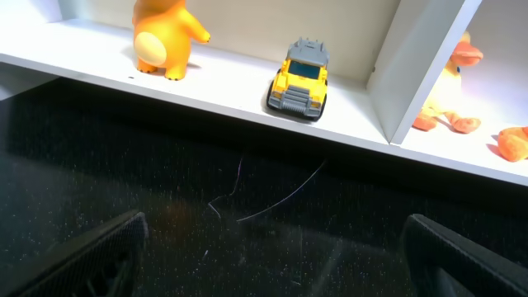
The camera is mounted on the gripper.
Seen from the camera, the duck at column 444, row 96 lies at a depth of thirty-three centimetres.
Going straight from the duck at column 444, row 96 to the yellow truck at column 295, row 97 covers twenty centimetres.
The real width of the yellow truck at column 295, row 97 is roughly five centimetres.
